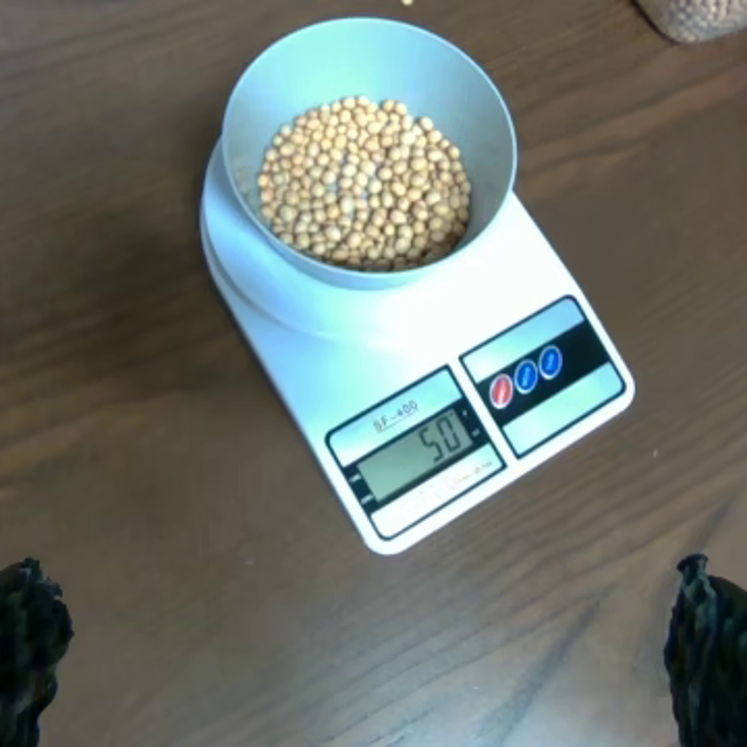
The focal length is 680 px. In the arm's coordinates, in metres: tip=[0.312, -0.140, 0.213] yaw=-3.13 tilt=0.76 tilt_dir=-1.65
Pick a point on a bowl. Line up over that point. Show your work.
Bowl: at (374, 59)
Going straight down, the gripper lands at: (323, 593)
Gap right in the image ≈ 0.013 m
Gap up in the image ≈ 0.228 m
Image right, in the arm's axes = (cos(yaw), sin(yaw)) = (cos(-3.13), sin(-3.13)) = (-1.000, -0.012)
Image up, in the arm's axes = (-sin(yaw), cos(yaw)) = (0.012, -1.000)
Move = gap right * image right + gap up * image up = 0.013 * (-1.000, -0.012) + 0.228 * (0.012, -1.000) = (-0.010, -0.228) m
Target = tip + move = (0.312, -0.140) + (-0.010, -0.228) = (0.302, -0.368) m
Length of the move = sqrt((-0.010)^2 + (-0.228)^2) = 0.228 m
Already lined up (within 0.02 m)? 0.228 >= 0.02, so no
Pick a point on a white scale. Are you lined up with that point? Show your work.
White scale: at (447, 374)
Going straight down, the gripper lands at: (323, 593)
Gap right in the image ≈ 0.053 m
Gap up in the image ≈ 0.097 m
Image right, in the arm's axes = (cos(yaw), sin(yaw)) = (cos(-3.13), sin(-3.13)) = (-1.000, -0.012)
Image up, in the arm's axes = (-sin(yaw), cos(yaw)) = (0.012, -1.000)
Move = gap right * image right + gap up * image up = 0.053 * (-1.000, -0.012) + 0.097 * (0.012, -1.000) = (-0.052, -0.098) m
Target = tip + move = (0.312, -0.140) + (-0.052, -0.098) = (0.260, -0.238) m
Length of the move = sqrt((-0.052)^2 + (-0.098)^2) = 0.111 m
Lined up (within 0.02 m)? 0.111 >= 0.02, so no
